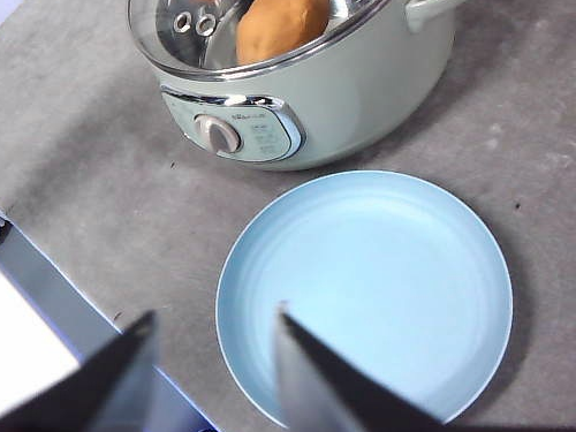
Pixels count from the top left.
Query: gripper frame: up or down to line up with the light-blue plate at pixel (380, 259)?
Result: Down.
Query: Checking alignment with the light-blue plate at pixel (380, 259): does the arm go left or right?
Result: Right.
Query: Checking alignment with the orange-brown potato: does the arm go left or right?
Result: Right.
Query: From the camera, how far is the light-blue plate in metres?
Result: Approximately 0.383 m.
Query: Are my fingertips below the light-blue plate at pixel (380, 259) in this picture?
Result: Yes.
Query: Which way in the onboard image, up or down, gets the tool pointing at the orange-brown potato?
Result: Up.
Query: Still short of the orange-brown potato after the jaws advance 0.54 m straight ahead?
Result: No.
